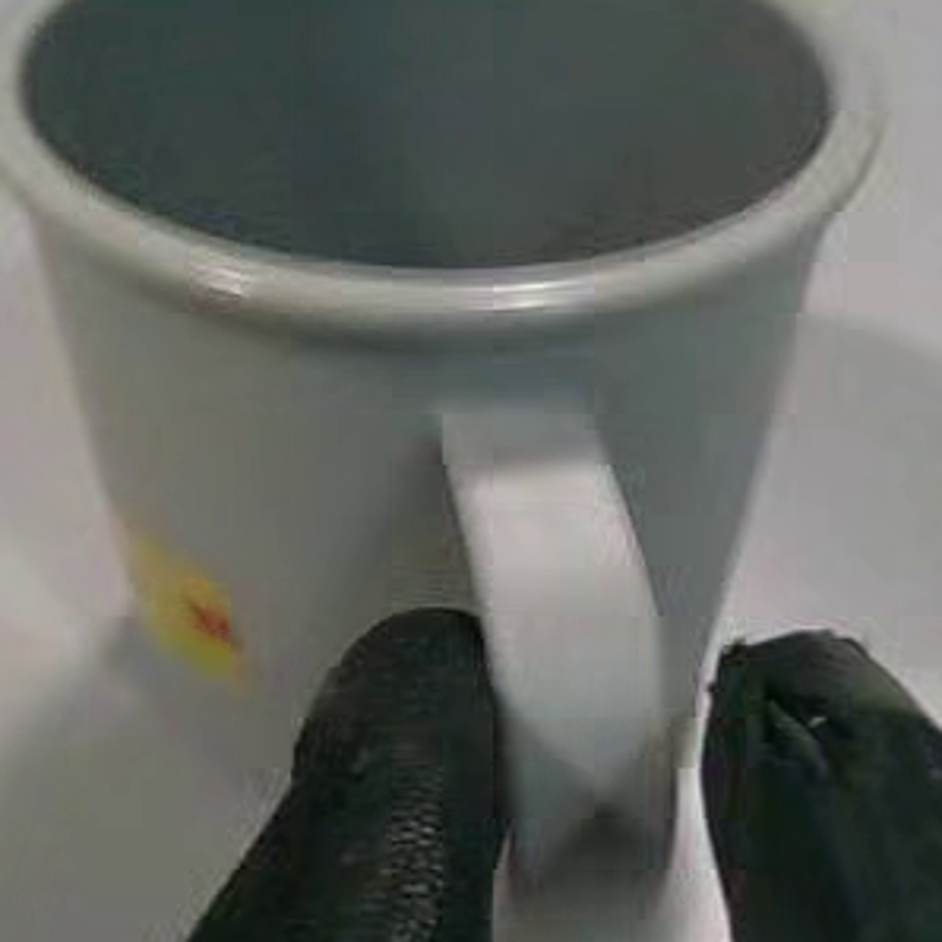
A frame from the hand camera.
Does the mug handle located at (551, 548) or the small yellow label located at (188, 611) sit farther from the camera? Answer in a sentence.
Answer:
Of the mug handle located at (551, 548) and the small yellow label located at (188, 611), the one farther from the camera is the small yellow label.
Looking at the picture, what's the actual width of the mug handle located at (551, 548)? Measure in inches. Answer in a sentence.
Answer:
A grasp on the mug handle located at (551, 548) requires a jaw opening of about 0.5 inches.
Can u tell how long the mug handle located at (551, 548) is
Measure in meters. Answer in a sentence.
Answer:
A ruler laid along the mug handle located at (551, 548) would read about 0.035 meters.
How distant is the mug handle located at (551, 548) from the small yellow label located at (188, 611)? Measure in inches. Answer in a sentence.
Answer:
The direct distance between the small yellow label located at (188, 611) and the mug handle located at (551, 548) works out to 2.7 inches.
